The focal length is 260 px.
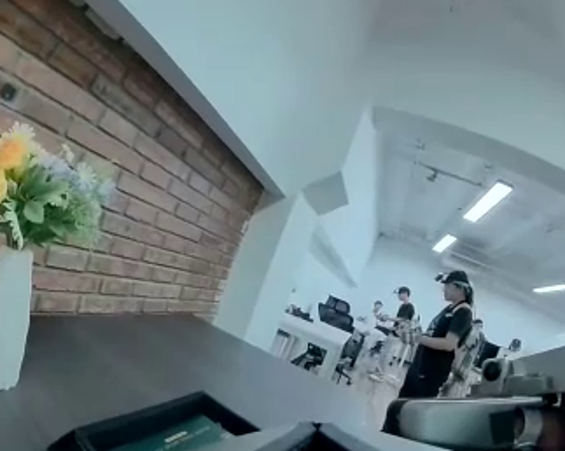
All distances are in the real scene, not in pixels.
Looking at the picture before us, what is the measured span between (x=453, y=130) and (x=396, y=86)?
1.313 feet

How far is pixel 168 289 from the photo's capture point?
91.4 cm

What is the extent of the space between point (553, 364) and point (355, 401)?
0.729 meters

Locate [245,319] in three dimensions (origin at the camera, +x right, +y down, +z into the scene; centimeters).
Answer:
(-17.5, 42.0, 115.6)

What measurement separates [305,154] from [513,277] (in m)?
4.993

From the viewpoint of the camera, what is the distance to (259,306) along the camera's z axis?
47.06 inches

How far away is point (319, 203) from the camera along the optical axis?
1.456m

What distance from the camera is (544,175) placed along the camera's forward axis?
110.7cm

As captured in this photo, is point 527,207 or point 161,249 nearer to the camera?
point 161,249

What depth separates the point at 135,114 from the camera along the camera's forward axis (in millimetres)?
665

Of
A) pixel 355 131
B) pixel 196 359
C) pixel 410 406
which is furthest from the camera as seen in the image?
pixel 355 131

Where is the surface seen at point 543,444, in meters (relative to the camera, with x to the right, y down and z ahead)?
(0.172, 0.131, 0.083)

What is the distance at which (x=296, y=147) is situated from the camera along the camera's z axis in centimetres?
120.9

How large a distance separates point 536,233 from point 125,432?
190.49 inches

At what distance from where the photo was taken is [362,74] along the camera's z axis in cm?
149.0

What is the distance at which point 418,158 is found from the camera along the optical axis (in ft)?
10.322

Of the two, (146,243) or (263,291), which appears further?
(263,291)

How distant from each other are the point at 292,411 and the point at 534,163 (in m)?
1.642

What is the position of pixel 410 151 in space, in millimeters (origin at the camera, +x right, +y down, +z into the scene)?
(1516, -969, 3100)

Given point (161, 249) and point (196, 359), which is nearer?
point (196, 359)

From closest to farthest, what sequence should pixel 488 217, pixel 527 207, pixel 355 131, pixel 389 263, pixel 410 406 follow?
pixel 410 406 < pixel 355 131 < pixel 527 207 < pixel 488 217 < pixel 389 263

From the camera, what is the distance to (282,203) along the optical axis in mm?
1274

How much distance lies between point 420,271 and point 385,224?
3.710ft
